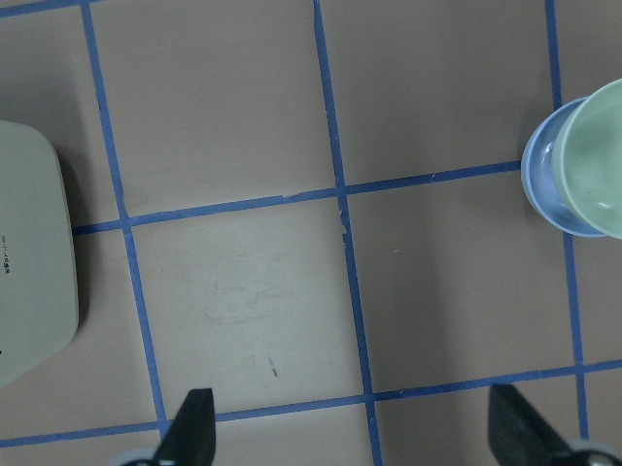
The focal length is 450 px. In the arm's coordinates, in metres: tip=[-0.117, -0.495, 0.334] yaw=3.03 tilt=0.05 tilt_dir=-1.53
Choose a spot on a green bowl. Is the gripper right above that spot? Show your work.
Green bowl: pixel (586, 160)
Where the gripper would land: (329, 267)
Offset right in the image ~ 0.238 m
Offset up in the image ~ 0.106 m
Image right, in the arm's axes = (cos(yaw), sin(yaw)) = (cos(3.03), sin(3.03)) = (-0.994, 0.111)
Image up, in the arm's axes = (-sin(yaw), cos(yaw)) = (-0.111, -0.994)
Move = offset right * image right + offset up * image up = 0.238 * (-0.994, 0.111) + 0.106 * (-0.111, -0.994) = (-0.248, -0.079) m
Goal = tip + move = (-0.117, -0.495) + (-0.248, -0.079) = (-0.365, -0.574) m
Length of the move = sqrt((-0.248)**2 + (-0.079)**2) = 0.260 m
Lined up (within 0.02 m)? 0.260 >= 0.02, so no
